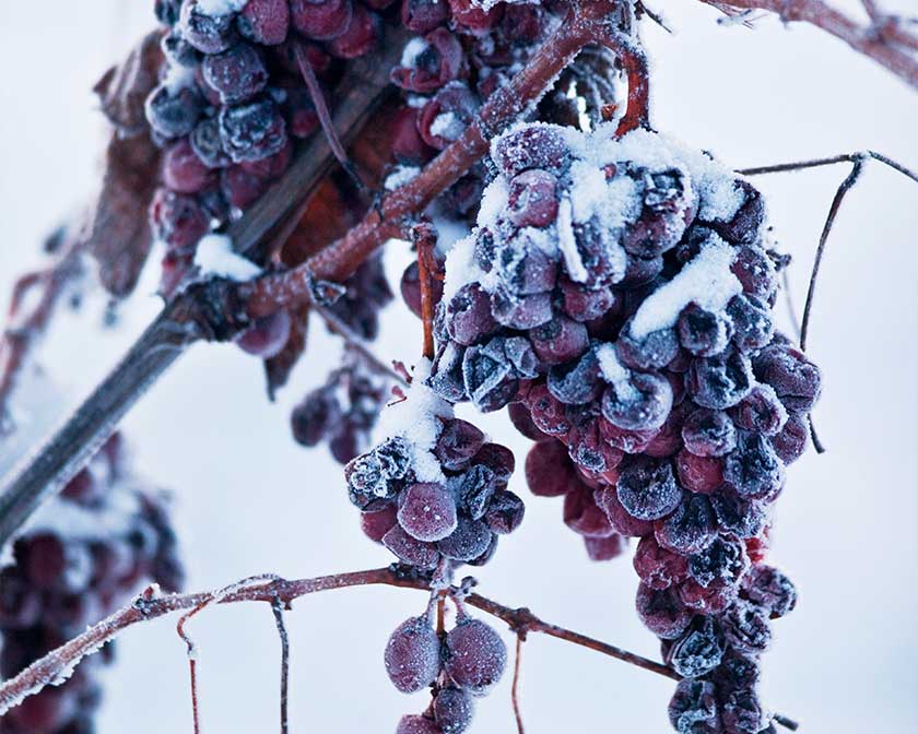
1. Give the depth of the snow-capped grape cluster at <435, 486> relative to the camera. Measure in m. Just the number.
0.287
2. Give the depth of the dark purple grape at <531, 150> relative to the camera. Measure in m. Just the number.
0.270
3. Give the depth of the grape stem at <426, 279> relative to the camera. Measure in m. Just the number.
0.304
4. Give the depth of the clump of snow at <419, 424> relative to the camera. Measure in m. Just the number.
0.293
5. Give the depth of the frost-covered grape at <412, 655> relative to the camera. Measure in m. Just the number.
0.294
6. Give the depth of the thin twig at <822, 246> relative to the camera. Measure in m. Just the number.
0.302
